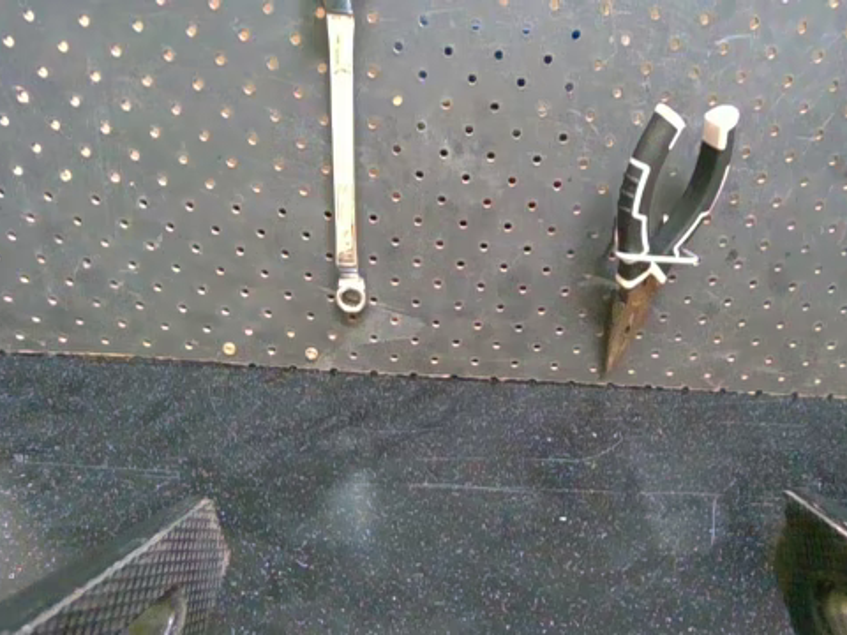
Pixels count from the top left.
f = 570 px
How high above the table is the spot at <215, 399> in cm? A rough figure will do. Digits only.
0
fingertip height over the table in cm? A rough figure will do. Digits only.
15
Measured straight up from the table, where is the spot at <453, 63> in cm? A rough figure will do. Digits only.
19
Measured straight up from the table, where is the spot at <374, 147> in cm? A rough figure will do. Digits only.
14
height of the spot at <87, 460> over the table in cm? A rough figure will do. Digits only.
0
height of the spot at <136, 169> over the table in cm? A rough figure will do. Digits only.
12
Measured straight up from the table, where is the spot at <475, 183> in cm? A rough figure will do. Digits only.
13
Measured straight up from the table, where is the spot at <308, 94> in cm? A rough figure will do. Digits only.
17
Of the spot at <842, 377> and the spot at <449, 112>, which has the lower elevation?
spot at <842, 377>
